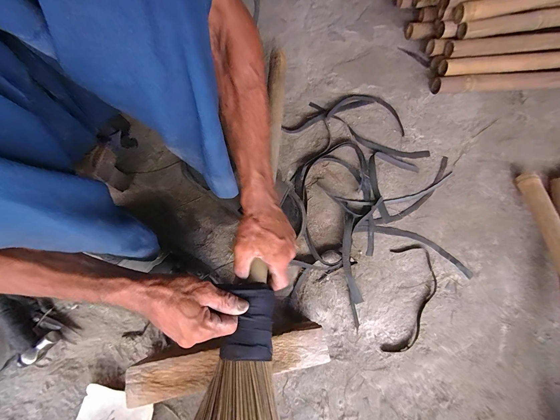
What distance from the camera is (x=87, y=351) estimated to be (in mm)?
453

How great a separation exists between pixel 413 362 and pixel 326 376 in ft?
0.550

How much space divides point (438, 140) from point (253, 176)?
0.511 meters

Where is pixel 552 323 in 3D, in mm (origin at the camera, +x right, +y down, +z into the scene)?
(548, 228, 503)

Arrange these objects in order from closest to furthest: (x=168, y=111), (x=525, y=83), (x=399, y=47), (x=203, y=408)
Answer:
(x=168, y=111), (x=203, y=408), (x=525, y=83), (x=399, y=47)

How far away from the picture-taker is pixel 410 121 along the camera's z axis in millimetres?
622

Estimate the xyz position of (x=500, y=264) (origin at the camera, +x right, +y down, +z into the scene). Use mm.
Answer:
(470, 116, 534)

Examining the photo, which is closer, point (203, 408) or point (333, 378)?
point (203, 408)

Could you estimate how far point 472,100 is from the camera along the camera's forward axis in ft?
2.063

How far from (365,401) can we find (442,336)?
0.193 meters

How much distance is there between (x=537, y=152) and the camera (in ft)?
1.956

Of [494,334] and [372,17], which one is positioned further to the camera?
[372,17]

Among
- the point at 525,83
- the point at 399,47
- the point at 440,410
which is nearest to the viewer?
the point at 440,410

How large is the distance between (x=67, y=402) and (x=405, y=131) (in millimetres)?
866

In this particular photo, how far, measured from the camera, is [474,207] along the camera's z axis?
56.1cm

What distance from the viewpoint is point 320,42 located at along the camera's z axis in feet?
2.265

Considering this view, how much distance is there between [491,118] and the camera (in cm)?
62.5

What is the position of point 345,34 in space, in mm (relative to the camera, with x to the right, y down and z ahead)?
(186, -502, 715)

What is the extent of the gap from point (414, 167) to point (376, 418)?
51.0 cm

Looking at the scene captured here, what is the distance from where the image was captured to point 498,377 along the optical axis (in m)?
0.467

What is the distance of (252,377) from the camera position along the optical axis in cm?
31.0

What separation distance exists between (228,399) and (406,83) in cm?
77.4

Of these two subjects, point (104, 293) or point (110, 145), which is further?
point (110, 145)
